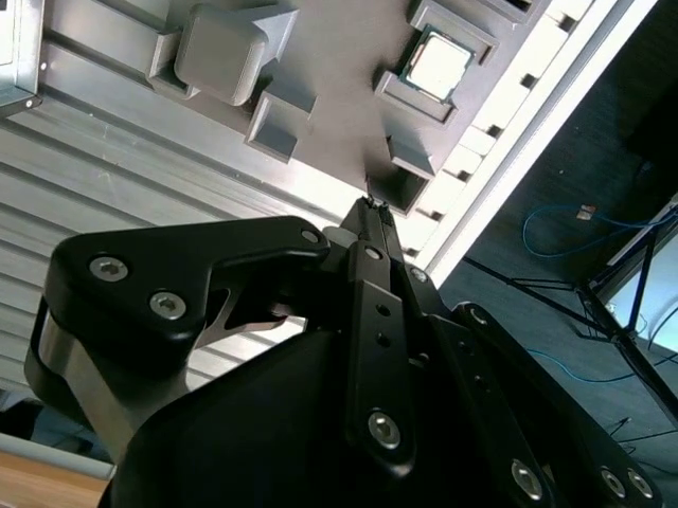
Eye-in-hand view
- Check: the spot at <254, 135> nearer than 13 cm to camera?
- No
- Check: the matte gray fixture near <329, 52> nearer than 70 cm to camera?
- Yes
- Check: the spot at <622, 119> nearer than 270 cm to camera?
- Yes
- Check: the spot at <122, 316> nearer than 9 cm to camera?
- Yes
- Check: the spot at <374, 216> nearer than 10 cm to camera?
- No
